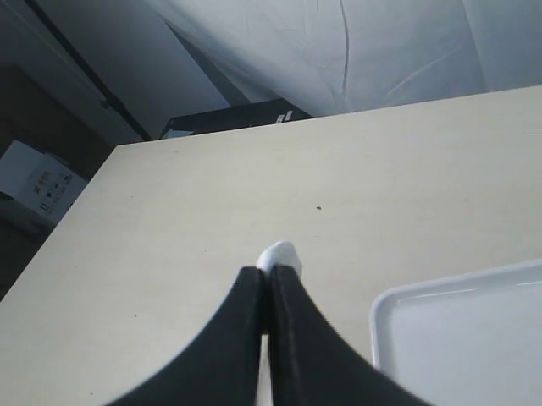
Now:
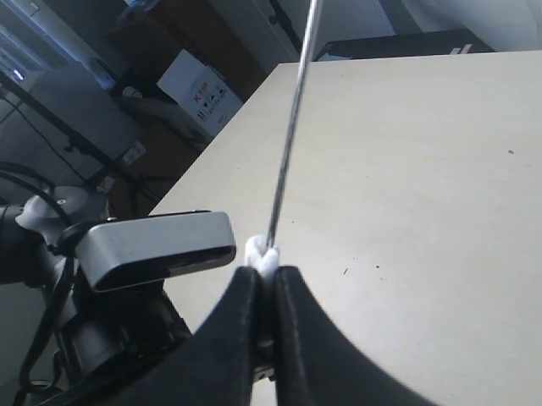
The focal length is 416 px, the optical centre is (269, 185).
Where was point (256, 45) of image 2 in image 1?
[101, 126]
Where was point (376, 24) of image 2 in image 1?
[211, 98]
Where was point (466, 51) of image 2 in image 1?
[288, 118]
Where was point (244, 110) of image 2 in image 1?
[82, 198]
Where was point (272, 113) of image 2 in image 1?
[111, 198]
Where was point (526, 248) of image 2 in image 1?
[340, 296]
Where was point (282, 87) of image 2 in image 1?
[120, 170]
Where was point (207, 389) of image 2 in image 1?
on the gripper
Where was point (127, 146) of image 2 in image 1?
out of view
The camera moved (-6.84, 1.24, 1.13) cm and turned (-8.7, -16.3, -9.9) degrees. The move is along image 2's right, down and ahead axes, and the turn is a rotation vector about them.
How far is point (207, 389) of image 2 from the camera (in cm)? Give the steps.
Match in image 1: it moves with the camera, so can't triangulate
Depth by eye ≈ 6.2 cm
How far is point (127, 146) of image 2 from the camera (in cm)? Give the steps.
Match in image 1: out of view, so can't triangulate
Depth by eye ≈ 194.5 cm
